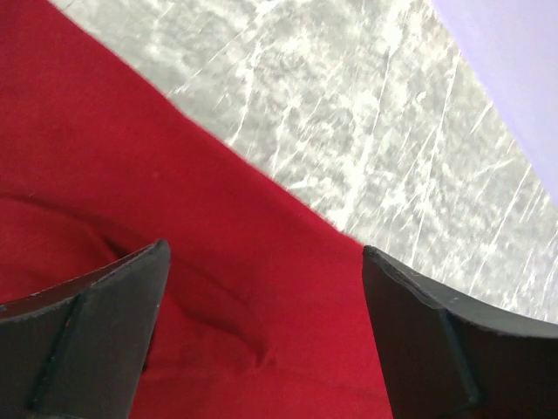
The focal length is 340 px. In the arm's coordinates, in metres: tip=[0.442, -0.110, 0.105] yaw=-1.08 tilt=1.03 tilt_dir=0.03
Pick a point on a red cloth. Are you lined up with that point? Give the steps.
Red cloth: at (264, 335)
Where the gripper would land if lowered straight down: (191, 237)
Gap right in the image ≈ 0.054 m
Gap up in the image ≈ -0.073 m
Image right, in the arm's axes = (cos(yaw), sin(yaw)) = (cos(-1.08), sin(-1.08)) = (0.471, -0.882)
Image up, in the arm's axes = (-sin(yaw), cos(yaw)) = (0.882, 0.471)
Move = gap right × image right + gap up × image up = 0.054 × (0.471, -0.882) + (-0.073) × (0.882, 0.471) = (-0.039, -0.082) m
New position = tip + move = (0.442, -0.110) + (-0.039, -0.082) = (0.403, -0.192) m
Length of the move = √((-0.039)² + (-0.082)²) = 0.091 m
Lined up (within 0.02 m)? 0.091 ≥ 0.02, so no
